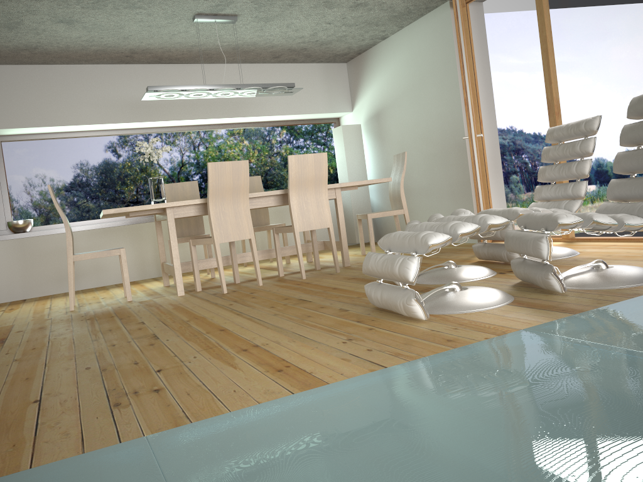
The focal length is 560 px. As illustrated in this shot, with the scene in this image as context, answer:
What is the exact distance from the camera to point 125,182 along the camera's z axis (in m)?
6.69

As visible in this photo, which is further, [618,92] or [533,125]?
[533,125]

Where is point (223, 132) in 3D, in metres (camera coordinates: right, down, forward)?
(-1.27, -1.19, 7.22)

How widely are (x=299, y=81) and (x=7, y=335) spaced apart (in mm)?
4764

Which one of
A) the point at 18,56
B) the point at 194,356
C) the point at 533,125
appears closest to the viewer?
the point at 194,356

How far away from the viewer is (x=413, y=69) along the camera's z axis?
6221 millimetres

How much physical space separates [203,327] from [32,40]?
3749 millimetres

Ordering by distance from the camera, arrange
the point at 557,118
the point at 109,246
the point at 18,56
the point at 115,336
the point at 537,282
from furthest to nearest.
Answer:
the point at 109,246 > the point at 18,56 > the point at 557,118 > the point at 115,336 > the point at 537,282

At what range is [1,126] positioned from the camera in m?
5.77

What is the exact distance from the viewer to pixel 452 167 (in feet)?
19.2

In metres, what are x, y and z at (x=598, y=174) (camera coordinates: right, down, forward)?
(2.23, -0.40, 4.47)

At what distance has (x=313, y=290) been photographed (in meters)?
3.89

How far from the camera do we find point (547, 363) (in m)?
1.75

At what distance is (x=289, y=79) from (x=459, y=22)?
291 centimetres

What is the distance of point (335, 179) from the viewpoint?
7.90 meters

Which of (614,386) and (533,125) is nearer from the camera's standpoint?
(614,386)

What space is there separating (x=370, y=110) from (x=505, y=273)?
13.3 feet

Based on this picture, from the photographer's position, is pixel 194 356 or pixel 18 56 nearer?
pixel 194 356

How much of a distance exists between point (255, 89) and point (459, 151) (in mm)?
2152

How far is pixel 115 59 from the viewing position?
610 centimetres

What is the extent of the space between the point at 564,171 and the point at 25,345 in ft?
12.4

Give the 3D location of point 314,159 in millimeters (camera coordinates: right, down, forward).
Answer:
(-54, -539, 4597)

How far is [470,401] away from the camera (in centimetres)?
151
